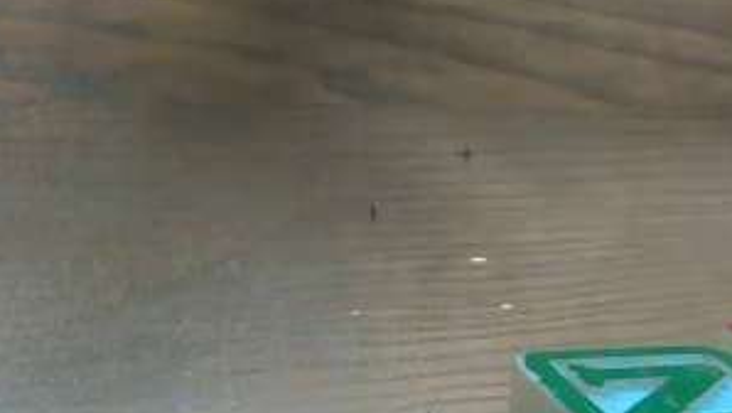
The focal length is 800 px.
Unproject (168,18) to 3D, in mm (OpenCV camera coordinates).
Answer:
(-59, -58, 251)

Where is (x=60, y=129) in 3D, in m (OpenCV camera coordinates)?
(-0.086, -0.022, 0.238)

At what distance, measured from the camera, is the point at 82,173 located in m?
0.237

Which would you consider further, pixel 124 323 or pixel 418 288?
pixel 418 288

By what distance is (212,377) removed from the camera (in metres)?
0.236

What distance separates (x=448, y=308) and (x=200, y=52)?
0.364 feet

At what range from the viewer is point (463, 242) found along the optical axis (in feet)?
0.855

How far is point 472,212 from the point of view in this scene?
0.264 m

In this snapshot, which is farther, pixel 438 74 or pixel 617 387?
pixel 438 74

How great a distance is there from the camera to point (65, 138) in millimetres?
238

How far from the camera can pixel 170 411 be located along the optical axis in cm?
23.2

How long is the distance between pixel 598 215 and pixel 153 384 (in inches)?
6.07

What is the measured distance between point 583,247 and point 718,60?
9.9 centimetres

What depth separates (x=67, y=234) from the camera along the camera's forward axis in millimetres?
234

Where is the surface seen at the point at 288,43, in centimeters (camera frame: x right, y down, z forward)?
(-2.4, -5.2, 25.8)

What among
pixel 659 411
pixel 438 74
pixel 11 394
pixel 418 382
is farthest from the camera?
pixel 438 74

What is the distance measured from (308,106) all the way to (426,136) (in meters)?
0.040

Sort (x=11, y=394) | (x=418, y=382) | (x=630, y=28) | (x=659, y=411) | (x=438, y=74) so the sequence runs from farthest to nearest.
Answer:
(x=630, y=28) → (x=438, y=74) → (x=418, y=382) → (x=11, y=394) → (x=659, y=411)

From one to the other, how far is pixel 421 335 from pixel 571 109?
9.8 centimetres

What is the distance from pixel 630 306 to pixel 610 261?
0.055 feet

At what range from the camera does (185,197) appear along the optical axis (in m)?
0.243

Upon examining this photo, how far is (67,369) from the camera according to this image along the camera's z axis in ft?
0.747

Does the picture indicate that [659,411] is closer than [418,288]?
Yes
